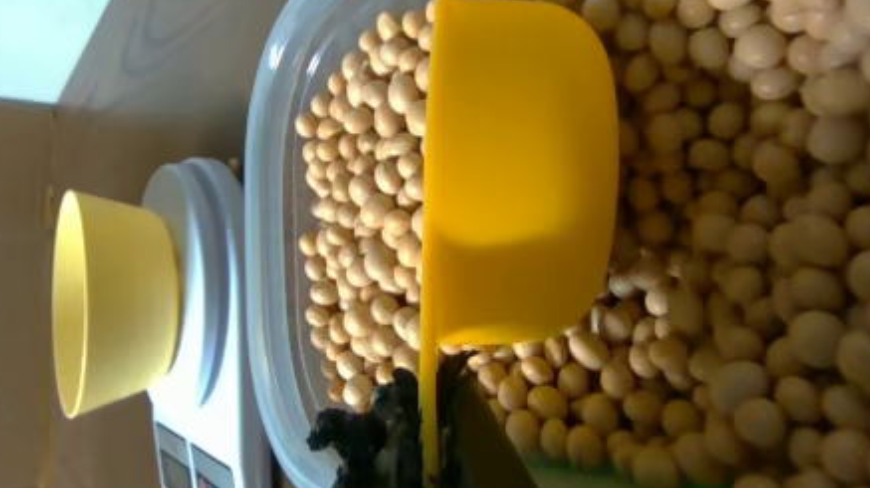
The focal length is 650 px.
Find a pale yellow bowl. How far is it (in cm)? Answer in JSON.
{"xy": [118, 291], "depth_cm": 30.4}
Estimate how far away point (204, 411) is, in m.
0.343
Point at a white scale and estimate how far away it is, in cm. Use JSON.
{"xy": [210, 435], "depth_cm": 33.6}
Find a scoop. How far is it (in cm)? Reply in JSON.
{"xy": [520, 108], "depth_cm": 9.2}
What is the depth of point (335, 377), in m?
0.153
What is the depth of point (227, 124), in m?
0.394
